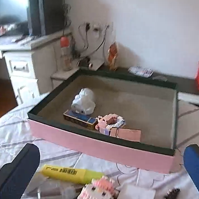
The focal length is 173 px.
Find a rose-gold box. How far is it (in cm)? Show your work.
Location: (126, 134)
Edge pixels: (111, 132), (140, 136)
Apparent span = √((140 − 111)² + (136 − 132)²) = 29 px
Actual span ≈ 5.0 cm
Depth = focal length × actual span / apparent span = 173 × 5.0 / 29 = 29.8 cm
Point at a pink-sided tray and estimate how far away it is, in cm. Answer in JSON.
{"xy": [103, 147], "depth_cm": 27.2}
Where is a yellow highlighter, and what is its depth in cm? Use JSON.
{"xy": [72, 174], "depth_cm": 24.5}
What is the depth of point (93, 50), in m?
1.426
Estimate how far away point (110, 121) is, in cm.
34.0
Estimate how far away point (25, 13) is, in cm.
126.3
